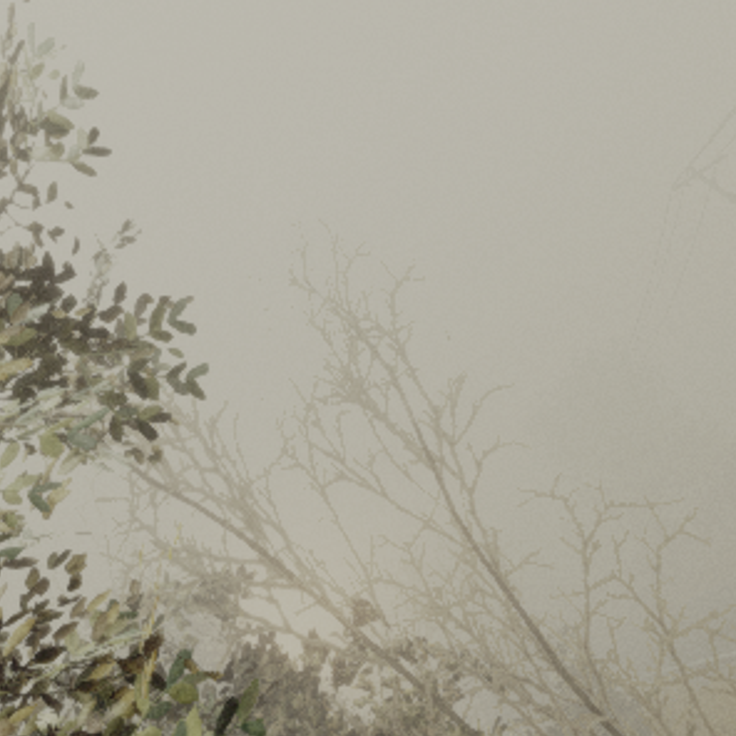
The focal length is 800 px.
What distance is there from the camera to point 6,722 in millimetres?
2664

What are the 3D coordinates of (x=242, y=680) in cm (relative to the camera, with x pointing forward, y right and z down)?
(1014, -162, 364)

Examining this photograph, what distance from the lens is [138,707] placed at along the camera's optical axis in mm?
3000

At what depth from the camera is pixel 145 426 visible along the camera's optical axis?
13.6 feet

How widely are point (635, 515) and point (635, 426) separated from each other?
6.04m

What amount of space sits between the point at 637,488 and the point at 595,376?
295 inches

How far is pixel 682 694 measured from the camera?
29.9 metres

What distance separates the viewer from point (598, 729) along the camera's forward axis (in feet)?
79.4

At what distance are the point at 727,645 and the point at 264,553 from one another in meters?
25.0

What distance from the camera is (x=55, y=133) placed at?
349 cm

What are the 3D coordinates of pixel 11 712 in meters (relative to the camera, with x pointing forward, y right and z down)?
(2.70, -1.21, 1.13)

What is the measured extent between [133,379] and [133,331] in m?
0.25

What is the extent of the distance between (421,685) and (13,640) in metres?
8.09
